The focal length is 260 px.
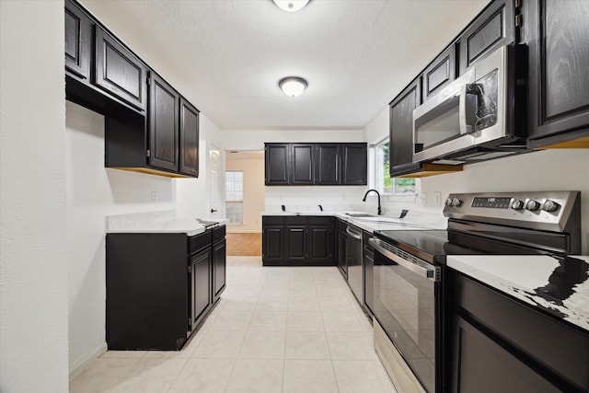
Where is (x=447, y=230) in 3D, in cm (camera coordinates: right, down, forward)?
(112, 25, 191)

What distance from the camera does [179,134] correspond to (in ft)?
8.55

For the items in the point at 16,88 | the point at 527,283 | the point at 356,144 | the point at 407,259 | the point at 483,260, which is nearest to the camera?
the point at 16,88

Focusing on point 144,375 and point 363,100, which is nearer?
point 144,375

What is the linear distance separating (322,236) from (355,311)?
1.74 meters

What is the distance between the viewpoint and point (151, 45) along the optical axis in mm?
2189

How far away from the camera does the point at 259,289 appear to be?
329 cm

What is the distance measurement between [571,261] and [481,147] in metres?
0.63

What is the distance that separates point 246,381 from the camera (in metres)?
1.66

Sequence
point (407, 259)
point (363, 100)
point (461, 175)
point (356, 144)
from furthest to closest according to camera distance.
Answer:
1. point (356, 144)
2. point (363, 100)
3. point (461, 175)
4. point (407, 259)

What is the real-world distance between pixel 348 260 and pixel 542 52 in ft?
8.58

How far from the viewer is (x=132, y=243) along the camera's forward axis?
2.02 m

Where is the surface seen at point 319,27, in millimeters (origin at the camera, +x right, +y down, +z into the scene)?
(189, -1265, 1954)

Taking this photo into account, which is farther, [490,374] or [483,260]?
[483,260]

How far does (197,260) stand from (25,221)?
169 cm

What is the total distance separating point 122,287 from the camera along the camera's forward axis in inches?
78.7

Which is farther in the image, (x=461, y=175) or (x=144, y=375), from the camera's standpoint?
(x=461, y=175)

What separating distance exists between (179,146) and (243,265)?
249cm

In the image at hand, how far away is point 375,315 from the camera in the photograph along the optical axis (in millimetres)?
1983

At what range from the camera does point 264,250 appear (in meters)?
4.34

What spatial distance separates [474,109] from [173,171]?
236cm

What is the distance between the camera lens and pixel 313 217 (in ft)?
14.2

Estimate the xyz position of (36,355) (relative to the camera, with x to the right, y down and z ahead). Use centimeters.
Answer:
(-59, 36, 60)
